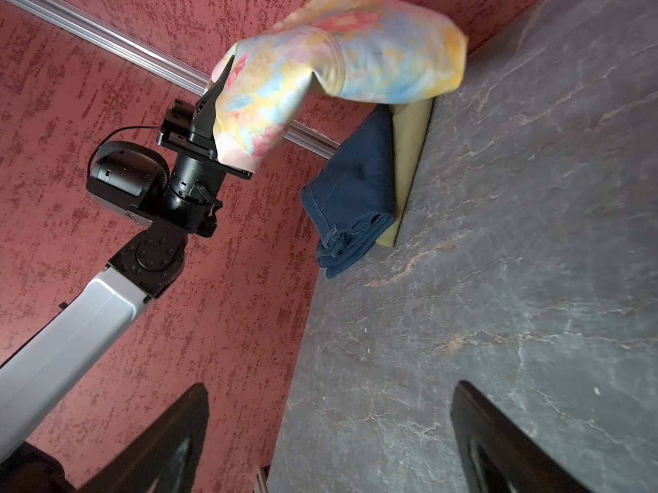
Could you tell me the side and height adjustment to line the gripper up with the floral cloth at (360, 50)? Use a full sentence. Before approaching the floral cloth, the arm must first move 24 millimetres right and 115 millimetres up.
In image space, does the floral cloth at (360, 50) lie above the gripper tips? Yes.
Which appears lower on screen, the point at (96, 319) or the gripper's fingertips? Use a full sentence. In the image, the gripper's fingertips appear lower than the point at (96, 319).
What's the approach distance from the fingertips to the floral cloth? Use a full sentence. Depth-wise, along the approach, the floral cloth lies in front of the fingers by 186 millimetres.
